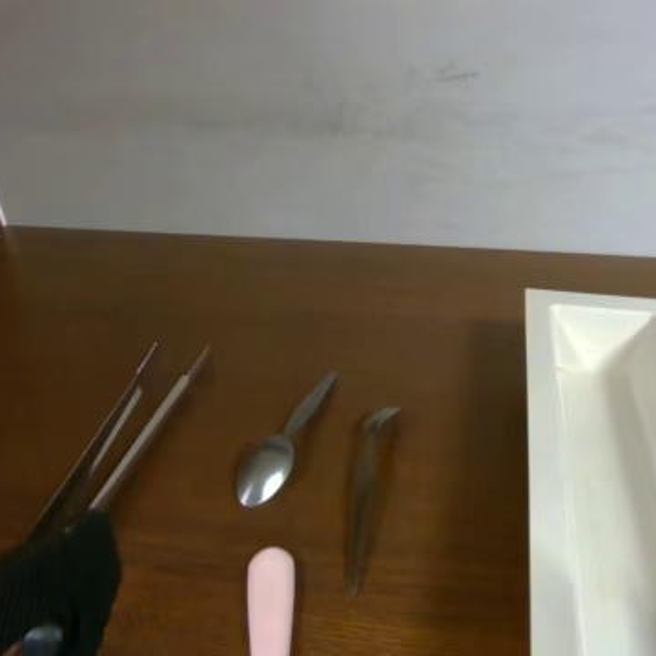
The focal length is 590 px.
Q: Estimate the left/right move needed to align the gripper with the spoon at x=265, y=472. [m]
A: Left: 0.077 metres.
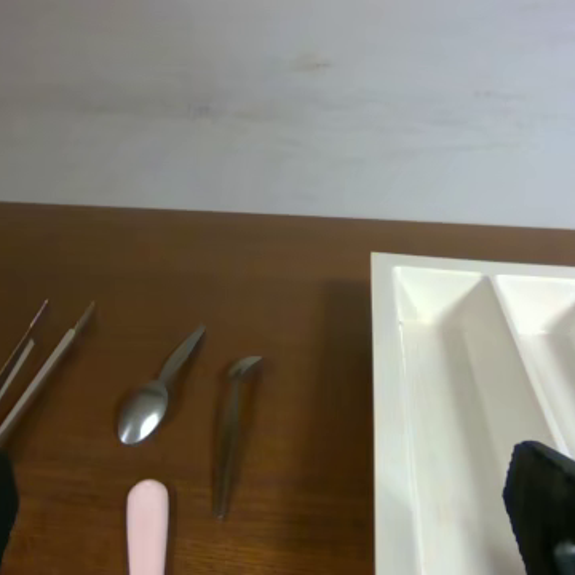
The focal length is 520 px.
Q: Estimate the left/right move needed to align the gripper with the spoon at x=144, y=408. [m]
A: Left: 0.078 metres.
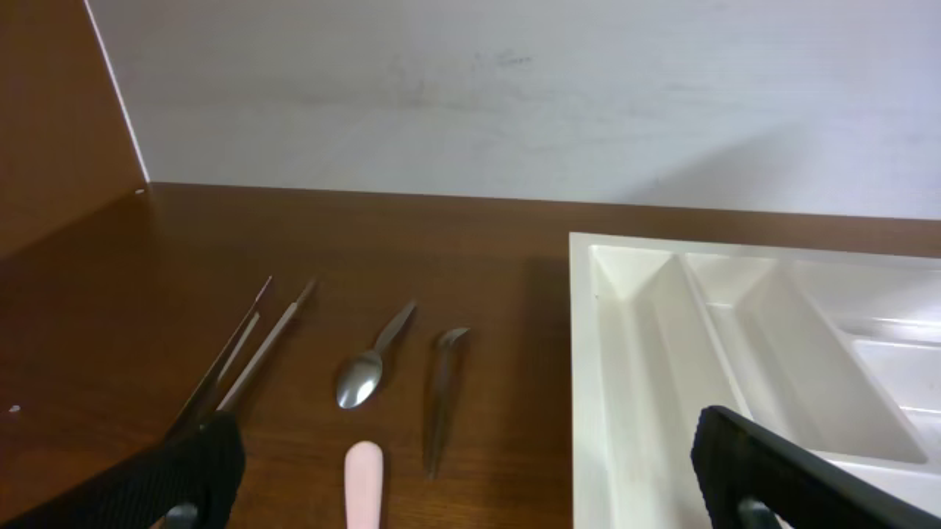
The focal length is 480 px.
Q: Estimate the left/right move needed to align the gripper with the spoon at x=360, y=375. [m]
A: Left: 0.078 metres.
